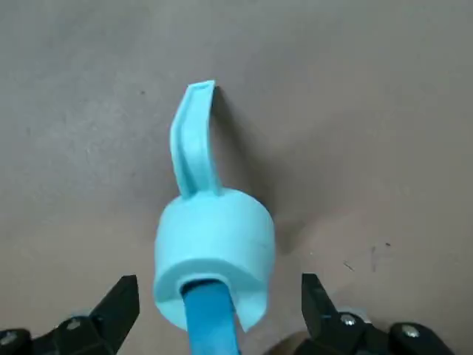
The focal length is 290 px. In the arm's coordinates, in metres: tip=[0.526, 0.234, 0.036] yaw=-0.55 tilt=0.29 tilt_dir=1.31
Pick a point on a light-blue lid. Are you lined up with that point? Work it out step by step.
Light-blue lid: at (215, 254)
Going straight down, the gripper lands at: (221, 279)
Gap right in the image: about 0.003 m
Gap up in the image: about 0.016 m
Image right, in the arm's axes = (cos(yaw), sin(yaw)) = (cos(-0.55), sin(-0.55)) = (0.853, -0.523)
Image up, in the arm's axes = (-sin(yaw), cos(yaw)) = (0.523, 0.853)
Move = gap right * image right + gap up * image up = 0.003 * (0.853, -0.523) + 0.016 * (0.523, 0.853) = (0.011, 0.012) m
Target = tip + move = (0.526, 0.234) + (0.011, 0.012) = (0.537, 0.246) m
Length of the move = sqrt(0.011^2 + 0.012^2) = 0.016 m
Lined up (within 0.02 m)? 0.016 < 0.02, so yes
